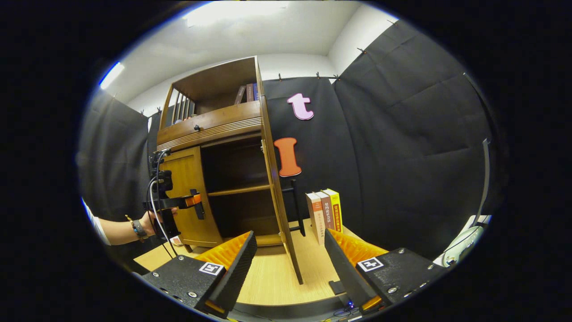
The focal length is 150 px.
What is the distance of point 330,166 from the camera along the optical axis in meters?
1.060

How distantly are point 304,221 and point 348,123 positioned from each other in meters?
0.941

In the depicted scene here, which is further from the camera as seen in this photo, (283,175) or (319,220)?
(283,175)

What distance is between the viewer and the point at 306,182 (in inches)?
41.41

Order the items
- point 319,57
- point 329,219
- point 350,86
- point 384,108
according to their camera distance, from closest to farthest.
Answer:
point 329,219 → point 384,108 → point 350,86 → point 319,57

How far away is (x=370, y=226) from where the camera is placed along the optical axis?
2.975ft

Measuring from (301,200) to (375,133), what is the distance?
0.763 m

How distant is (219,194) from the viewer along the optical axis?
510 millimetres

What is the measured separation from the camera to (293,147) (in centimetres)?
106.5

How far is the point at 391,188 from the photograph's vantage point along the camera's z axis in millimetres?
743

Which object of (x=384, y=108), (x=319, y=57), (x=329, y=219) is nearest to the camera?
(x=329, y=219)

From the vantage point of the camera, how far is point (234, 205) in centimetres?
82.2

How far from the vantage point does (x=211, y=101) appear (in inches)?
35.28

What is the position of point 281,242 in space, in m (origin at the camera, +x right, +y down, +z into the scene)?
(-0.027, 0.367, 0.514)

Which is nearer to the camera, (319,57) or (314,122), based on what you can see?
(314,122)

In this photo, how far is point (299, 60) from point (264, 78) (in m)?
1.142

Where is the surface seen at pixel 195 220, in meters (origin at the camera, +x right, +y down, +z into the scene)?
(-0.401, 0.274, 0.484)

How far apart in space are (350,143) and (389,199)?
579mm

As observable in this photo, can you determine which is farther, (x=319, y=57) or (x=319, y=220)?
(x=319, y=57)

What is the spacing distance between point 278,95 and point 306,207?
1052 mm

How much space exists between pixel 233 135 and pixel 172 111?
1.100 metres

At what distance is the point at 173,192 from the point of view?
0.477 metres

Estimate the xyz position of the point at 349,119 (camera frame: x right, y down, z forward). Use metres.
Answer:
(0.510, -0.424, 1.049)
